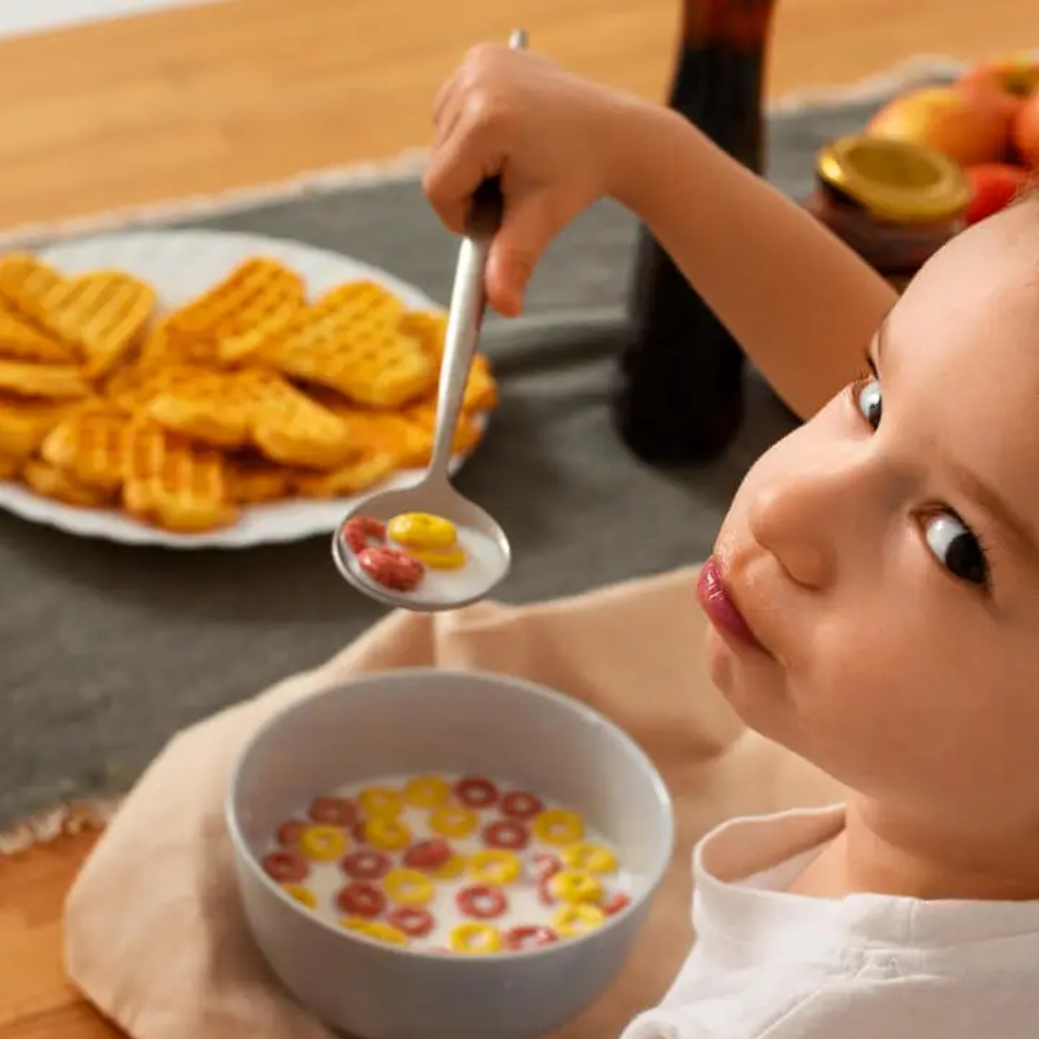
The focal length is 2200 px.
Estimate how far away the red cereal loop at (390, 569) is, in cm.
94.0
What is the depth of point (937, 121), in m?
1.338
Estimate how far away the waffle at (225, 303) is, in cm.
118.0
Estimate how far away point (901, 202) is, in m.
1.169
